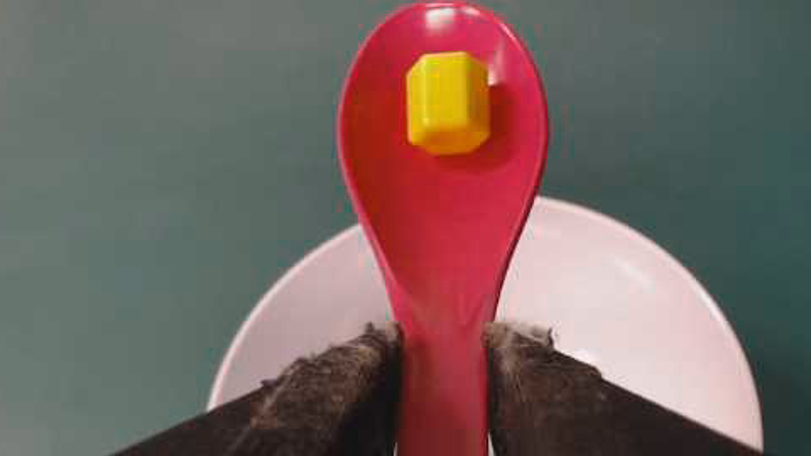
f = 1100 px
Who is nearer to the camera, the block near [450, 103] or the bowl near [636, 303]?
the block
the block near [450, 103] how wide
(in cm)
1.1 centimeters
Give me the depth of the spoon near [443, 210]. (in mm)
152 millimeters
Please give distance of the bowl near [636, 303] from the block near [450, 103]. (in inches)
7.8 inches
